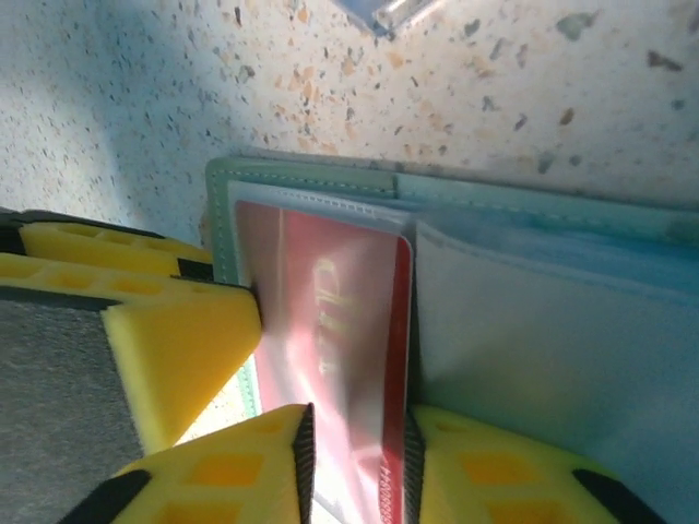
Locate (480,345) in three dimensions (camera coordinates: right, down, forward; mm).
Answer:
(22, 13, 72)

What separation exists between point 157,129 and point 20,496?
10.2cm

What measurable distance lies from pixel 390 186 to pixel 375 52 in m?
0.024

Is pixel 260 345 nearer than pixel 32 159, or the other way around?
pixel 260 345

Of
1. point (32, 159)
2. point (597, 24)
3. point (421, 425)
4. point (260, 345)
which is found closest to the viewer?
point (597, 24)

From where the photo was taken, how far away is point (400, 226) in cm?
7.6

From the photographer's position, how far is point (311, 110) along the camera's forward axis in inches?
3.60

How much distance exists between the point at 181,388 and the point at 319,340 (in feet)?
0.103

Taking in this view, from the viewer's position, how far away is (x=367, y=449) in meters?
0.096

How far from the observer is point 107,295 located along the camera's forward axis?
84 millimetres

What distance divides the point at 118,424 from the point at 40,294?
2.9cm

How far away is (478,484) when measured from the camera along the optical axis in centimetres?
6.1

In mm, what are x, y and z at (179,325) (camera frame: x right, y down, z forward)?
(-36, 12, 90)

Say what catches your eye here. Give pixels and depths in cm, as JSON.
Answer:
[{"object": "red credit card", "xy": [339, 318], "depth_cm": 9.2}]

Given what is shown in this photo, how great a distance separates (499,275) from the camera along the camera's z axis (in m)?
0.067

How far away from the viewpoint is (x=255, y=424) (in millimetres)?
80

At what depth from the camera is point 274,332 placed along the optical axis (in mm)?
111
